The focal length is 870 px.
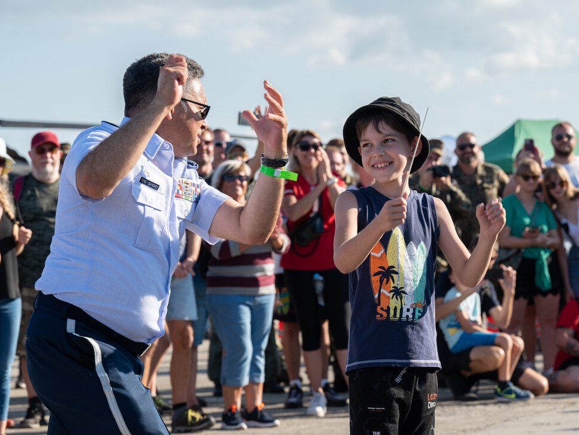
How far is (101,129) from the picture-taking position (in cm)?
305

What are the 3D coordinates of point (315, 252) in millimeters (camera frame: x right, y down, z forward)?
(225, 300, 7397)

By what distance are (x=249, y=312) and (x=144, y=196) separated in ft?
12.9

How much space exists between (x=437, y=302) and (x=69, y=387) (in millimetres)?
5417

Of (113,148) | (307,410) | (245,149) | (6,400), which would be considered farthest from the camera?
(245,149)

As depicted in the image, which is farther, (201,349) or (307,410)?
(201,349)

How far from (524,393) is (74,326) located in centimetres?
594

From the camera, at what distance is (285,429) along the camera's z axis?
662 centimetres

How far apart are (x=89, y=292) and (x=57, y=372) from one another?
279 millimetres

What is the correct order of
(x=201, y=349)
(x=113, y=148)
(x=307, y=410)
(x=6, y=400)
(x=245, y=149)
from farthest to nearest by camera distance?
(x=201, y=349) > (x=245, y=149) > (x=307, y=410) > (x=6, y=400) > (x=113, y=148)

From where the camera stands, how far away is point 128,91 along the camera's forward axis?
127 inches

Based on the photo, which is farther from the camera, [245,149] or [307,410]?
[245,149]

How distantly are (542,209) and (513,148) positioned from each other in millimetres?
8742

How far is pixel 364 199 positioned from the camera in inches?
149

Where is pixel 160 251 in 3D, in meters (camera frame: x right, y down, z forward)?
(-0.45, 0.12, 3.02)

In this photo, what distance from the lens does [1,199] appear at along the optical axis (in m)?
6.25

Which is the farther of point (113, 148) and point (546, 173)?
point (546, 173)

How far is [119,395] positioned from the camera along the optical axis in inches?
110

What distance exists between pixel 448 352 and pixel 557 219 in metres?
2.30

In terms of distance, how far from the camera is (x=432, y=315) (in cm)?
376

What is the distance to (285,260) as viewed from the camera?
24.8ft

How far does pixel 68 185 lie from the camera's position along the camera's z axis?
2932mm

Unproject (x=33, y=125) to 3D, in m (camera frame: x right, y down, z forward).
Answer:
(-6.63, -2.38, 22.43)
